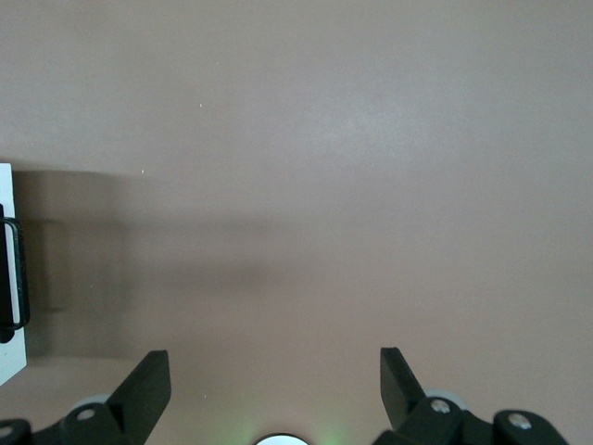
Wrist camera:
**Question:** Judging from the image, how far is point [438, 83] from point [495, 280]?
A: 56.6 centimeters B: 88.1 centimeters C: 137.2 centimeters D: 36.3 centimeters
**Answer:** D

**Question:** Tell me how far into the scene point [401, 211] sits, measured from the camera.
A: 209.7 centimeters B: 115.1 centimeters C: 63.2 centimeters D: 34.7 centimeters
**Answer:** C

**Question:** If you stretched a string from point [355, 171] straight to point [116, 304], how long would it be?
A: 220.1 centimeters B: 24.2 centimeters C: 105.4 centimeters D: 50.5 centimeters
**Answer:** D

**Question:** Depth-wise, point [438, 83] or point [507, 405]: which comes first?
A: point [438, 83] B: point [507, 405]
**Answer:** A

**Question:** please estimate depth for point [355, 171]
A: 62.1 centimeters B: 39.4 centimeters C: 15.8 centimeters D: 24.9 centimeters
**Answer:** A

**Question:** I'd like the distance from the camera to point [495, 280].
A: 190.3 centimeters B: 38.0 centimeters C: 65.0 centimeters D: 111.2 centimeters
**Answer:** C

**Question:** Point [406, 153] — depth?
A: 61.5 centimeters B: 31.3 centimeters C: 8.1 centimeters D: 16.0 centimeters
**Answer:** A

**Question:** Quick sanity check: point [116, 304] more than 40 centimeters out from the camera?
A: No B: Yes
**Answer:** B

